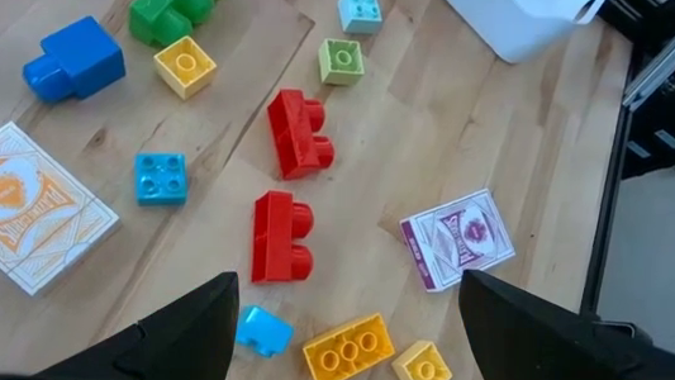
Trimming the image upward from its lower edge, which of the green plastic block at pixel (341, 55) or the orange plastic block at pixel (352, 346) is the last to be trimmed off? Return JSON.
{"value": "the green plastic block"}
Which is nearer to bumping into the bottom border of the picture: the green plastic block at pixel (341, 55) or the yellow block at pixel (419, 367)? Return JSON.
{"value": "the yellow block"}
